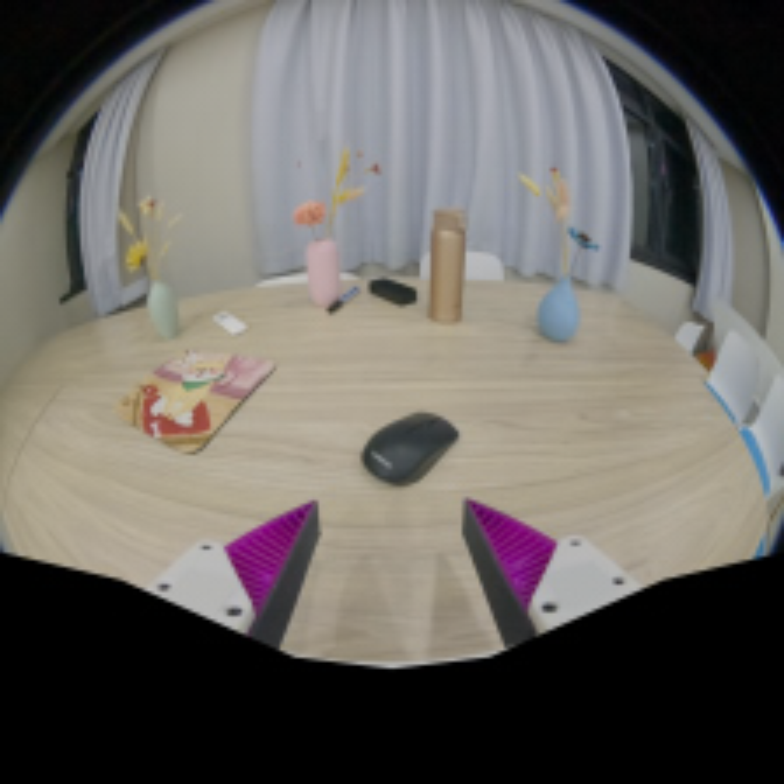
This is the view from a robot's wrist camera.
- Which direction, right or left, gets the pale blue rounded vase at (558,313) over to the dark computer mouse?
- Left
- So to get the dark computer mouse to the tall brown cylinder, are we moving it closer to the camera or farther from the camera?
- Farther
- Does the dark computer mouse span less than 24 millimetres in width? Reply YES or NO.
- NO
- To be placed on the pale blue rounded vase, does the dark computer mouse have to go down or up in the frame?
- Up
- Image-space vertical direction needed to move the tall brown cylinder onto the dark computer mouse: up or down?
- Down
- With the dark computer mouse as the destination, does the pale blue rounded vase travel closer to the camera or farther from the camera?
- Closer
